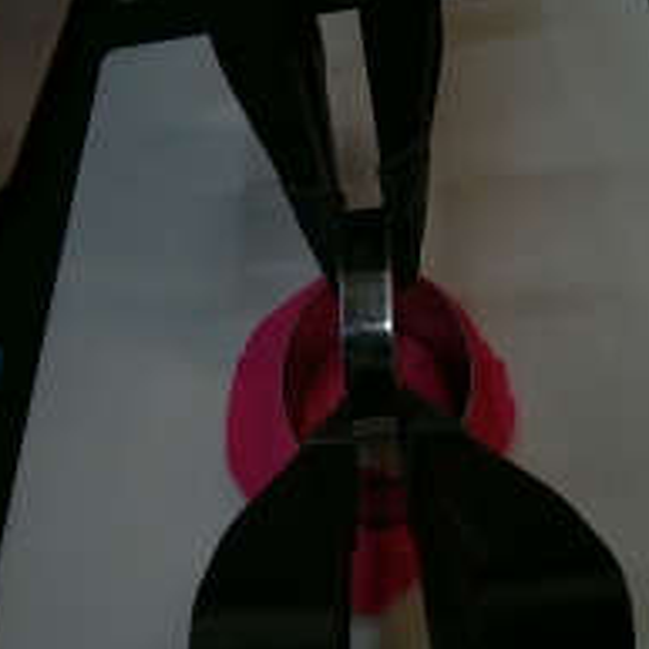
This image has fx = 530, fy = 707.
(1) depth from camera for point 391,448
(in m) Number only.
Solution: 0.111
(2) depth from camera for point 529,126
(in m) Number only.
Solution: 0.184
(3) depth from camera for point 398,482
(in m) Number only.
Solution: 0.119
